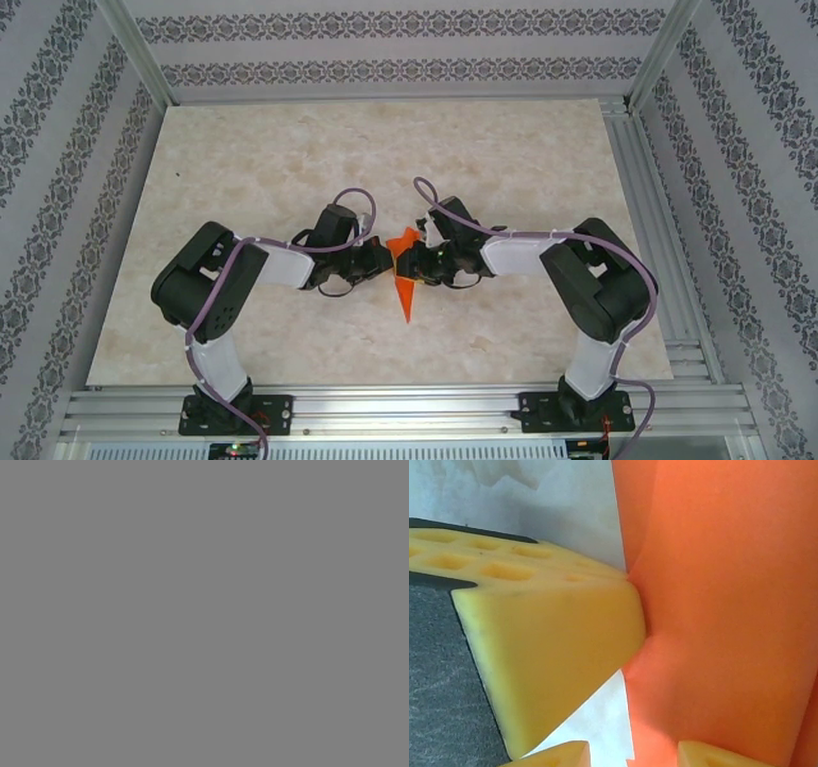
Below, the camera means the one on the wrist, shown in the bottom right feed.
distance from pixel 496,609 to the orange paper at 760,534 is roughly 0.047 m
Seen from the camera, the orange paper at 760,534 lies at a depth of 0.070 m.
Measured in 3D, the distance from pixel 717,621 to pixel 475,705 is 0.048 m.
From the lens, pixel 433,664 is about 0.075 m away.
